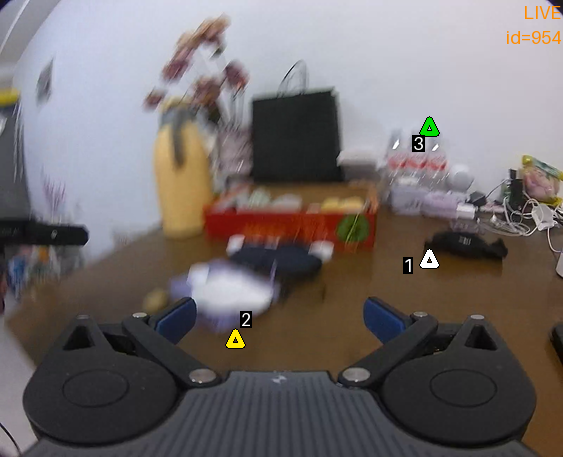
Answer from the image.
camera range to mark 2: 25.9 centimeters
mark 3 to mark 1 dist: 46.9 centimeters
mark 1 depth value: 38.7 centimeters
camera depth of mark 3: 63.1 centimeters
